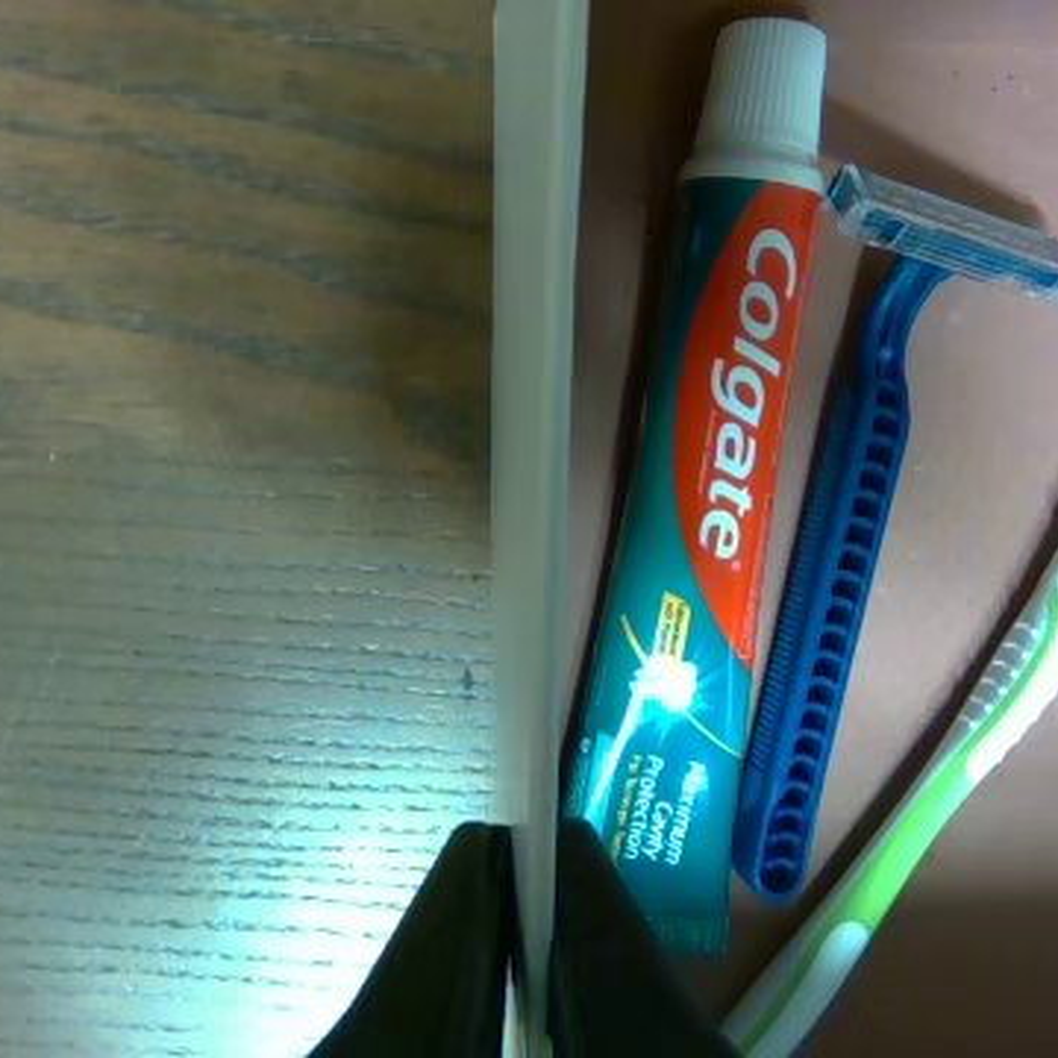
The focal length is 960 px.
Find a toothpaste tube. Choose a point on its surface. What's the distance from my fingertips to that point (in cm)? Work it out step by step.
Where the fingertips would meet: at (495, 869), depth ≈ 9.5 cm
Toothpaste tube: at (677, 636), depth ≈ 14.4 cm
Ahead = object depth - fingertip depth = 14.4 - 9.5 = 4.9 cm
Right of the fingertips ≈ 2.7 cm
Down from the fingertips ≈ -1.8 cm
Distance = √(ahead² + right² + down²) = √(4.9² + 2.7² + (-1.8)²) = 5.9 cm
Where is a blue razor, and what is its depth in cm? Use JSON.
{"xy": [944, 236], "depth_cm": 15.0}
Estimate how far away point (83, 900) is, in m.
0.16
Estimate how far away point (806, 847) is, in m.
0.16
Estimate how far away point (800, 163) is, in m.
0.14
